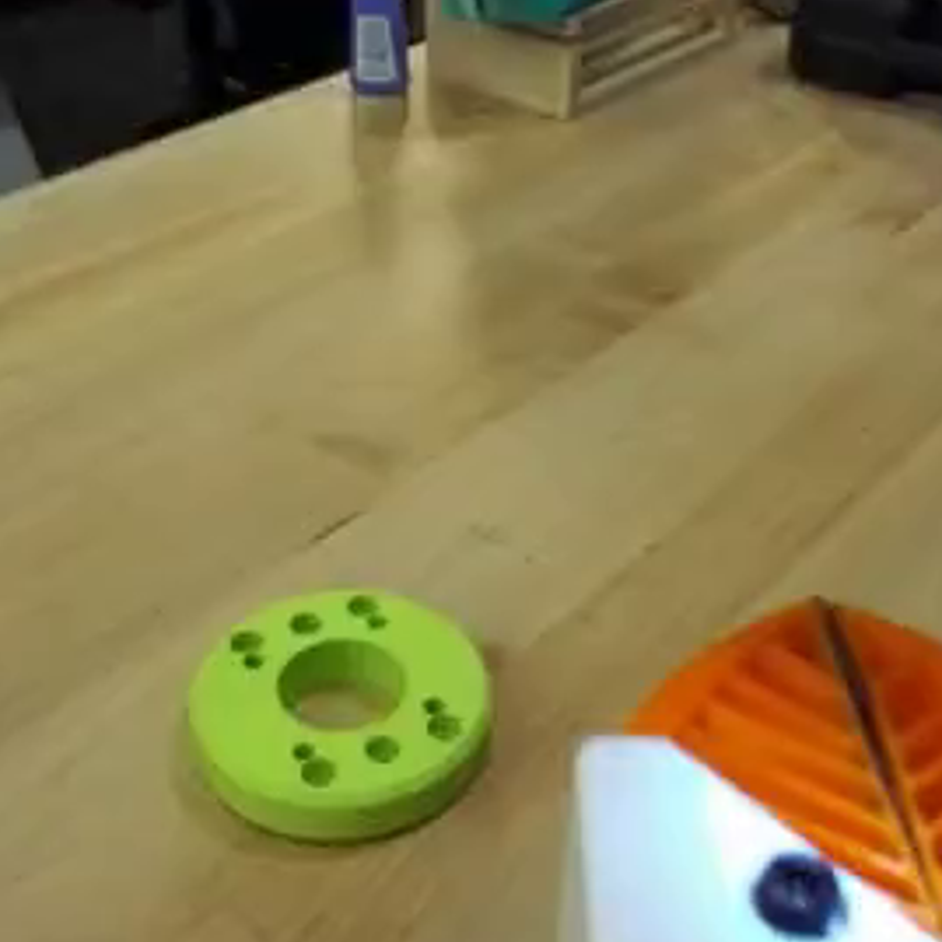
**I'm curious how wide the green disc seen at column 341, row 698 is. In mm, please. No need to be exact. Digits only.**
86

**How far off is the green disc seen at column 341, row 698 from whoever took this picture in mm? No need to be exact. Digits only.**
397

